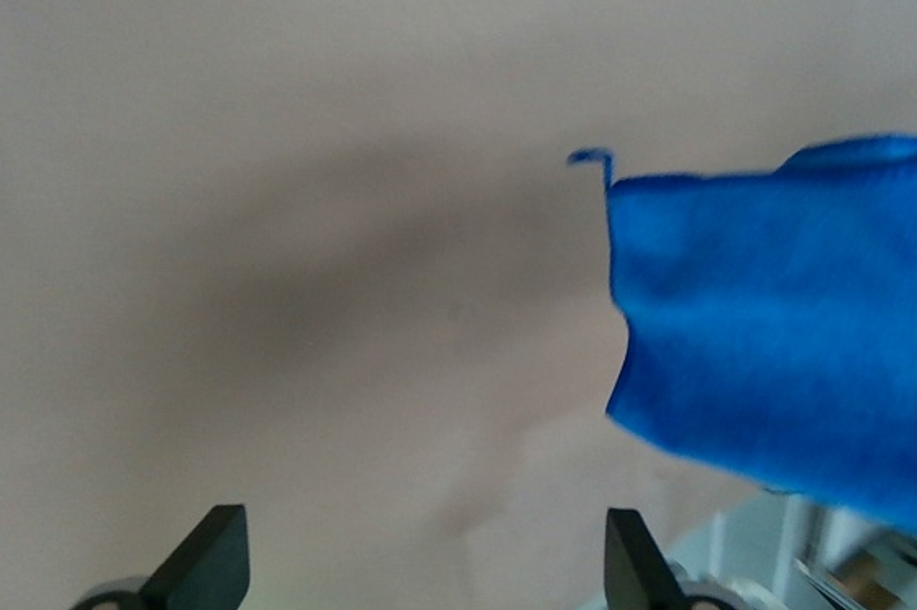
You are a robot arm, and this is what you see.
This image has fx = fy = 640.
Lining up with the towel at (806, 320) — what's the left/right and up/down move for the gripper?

0.158 m to the right; 0.047 m up

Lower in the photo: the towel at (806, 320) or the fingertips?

the fingertips

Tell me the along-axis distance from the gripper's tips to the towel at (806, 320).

~0.115 m

